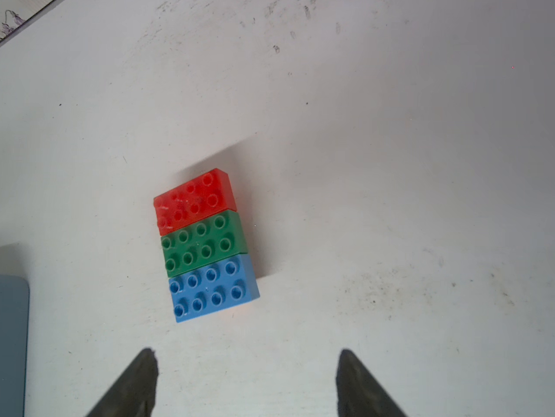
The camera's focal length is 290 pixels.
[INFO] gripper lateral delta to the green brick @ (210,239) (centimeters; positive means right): -2.4
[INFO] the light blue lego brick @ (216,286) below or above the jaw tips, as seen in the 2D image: above
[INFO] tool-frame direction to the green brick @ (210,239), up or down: down
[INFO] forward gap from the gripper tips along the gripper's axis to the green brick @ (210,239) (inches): 4.8
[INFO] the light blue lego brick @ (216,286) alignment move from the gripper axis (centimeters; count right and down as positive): [-1.8, 6.0]
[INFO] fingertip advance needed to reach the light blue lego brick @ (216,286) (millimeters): 101
